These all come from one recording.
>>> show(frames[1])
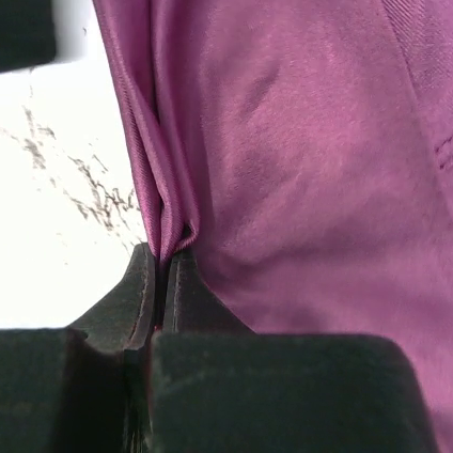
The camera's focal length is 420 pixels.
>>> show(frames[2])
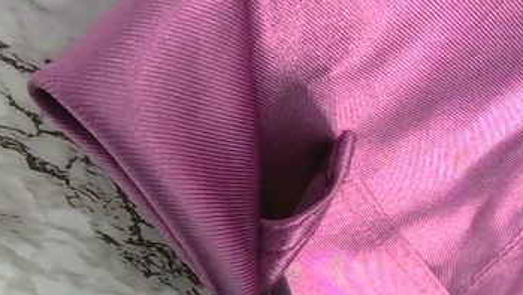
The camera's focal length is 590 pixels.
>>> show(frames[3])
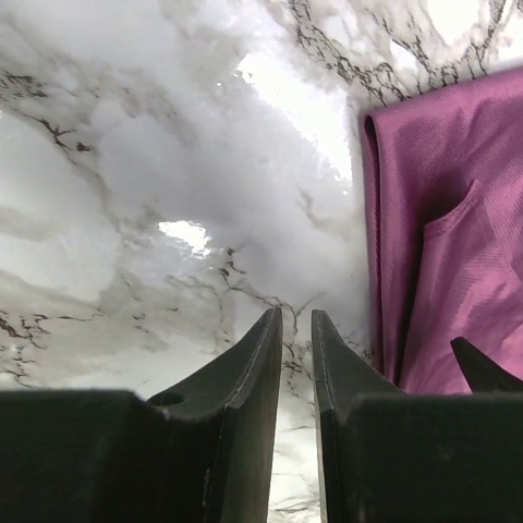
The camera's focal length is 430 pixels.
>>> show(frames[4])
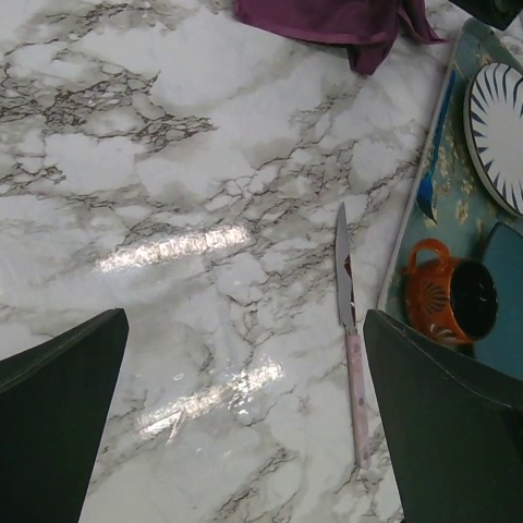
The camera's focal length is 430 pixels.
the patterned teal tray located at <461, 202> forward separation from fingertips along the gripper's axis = 28.3 cm.
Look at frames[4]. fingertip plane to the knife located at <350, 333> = 11.7 cm.
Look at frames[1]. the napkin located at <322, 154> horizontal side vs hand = Right.
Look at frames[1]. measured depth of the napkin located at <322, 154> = 11.5 cm.
